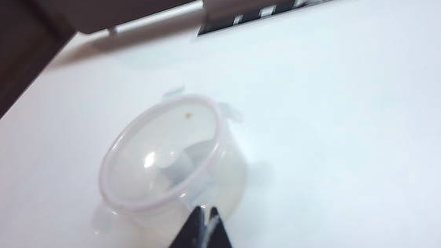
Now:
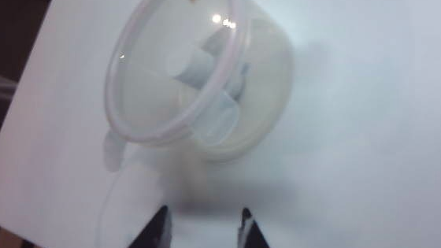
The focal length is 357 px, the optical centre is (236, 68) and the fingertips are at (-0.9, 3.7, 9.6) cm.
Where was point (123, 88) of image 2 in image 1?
[114, 171]
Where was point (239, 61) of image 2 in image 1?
[217, 161]
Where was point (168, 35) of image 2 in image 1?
[161, 138]
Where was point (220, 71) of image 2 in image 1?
[205, 165]
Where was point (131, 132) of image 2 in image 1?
[125, 203]
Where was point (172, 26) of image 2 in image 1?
[165, 132]
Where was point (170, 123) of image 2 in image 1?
[158, 198]
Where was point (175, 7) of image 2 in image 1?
[172, 119]
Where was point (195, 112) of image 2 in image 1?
[181, 191]
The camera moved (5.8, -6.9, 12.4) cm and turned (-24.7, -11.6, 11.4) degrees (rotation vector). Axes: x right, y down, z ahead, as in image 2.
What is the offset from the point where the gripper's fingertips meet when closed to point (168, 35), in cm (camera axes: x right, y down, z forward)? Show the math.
Same point in image 1: (161, 138)
Lens distortion: small
Without the rotation = (161, 138) rotated by (24.7, 11.6, -11.4) degrees = (234, -12)
Shift in x = 234 - 168 = 66 px
Pixels from centre = 234 - 236 = -2 px
Depth = (focal length × move right - pixels from centre × move ahead) / shift = (357 × 5.8 - (-2) × 12.4) / 66 = (2070.6 - (-24.8)) / 66 = 2095.4 / 66 = 31.7 cm
Right of the camera = (x - centre x) × depth / focal length = (168 - 236) × 31.7 / 357 = -6.0 cm
Down from the camera = (y - centre y) × depth / focal length = (35 - 68) × 31.7 / 357 = -2.9 cm
Offset = (right, down, depth) - fingertips = (-6.0, -2.9, 31.7) - (-0.9, 3.7, 9.6) = (-5.1, -6.6, 22.1) cm
Between the fingers? no
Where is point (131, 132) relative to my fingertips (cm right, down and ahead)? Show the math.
Same point in image 1: (125, 203)
Lens distortion: small
Without the rotation = (125, 203) rotated by (24.7, 11.6, -11.4) degrees = (217, 52)
Shift in x = 217 - 131 = 86 px
Pixels from centre = 217 - 236 = -19 px
Depth = (focal length × move right - pixels from centre × move ahead) / shift = (357 × 5.8 - (-19) × 12.4) / 86 = (2070.6 - (-235.6)) / 86 = 2306.2 / 86 = 26.8 cm
Right of the camera = (x - centre x) × depth / focal length = (131 - 236) × 26.8 / 357 = -7.9 cm
Down from the camera = (y - centre y) × depth / focal length = (132 - 68) × 26.8 / 357 = 4.8 cm
Offset = (right, down, depth) - fingertips = (-7.9, 4.8, 26.8) - (-0.9, 3.7, 9.6) = (-7.0, 1.1, 17.2) cm
Between the fingers? no
